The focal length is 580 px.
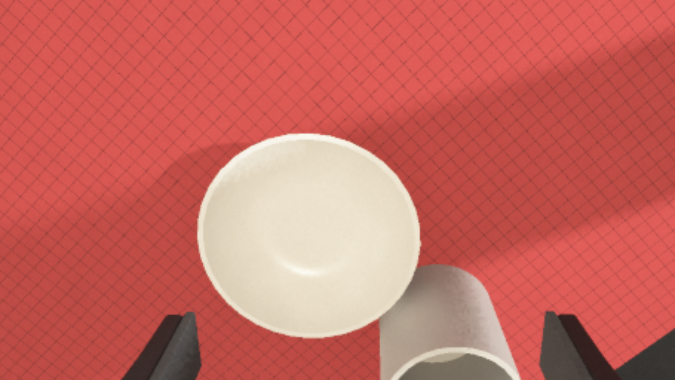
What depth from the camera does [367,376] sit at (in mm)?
378

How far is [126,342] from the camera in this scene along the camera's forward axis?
37.8 cm

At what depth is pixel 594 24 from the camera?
0.980ft

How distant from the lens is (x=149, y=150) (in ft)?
1.098

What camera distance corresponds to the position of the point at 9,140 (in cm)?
33.7

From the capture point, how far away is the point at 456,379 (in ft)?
1.140

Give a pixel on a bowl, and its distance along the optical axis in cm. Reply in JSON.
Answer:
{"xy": [309, 235], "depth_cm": 34.2}

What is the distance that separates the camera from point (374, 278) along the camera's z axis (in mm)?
338

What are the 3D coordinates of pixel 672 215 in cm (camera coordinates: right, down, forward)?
(19.4, 1.5, 33.1)

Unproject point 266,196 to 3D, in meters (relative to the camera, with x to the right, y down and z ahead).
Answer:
(-0.040, 0.004, 0.336)

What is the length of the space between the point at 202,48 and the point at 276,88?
44 millimetres

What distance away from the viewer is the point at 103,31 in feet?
1.030
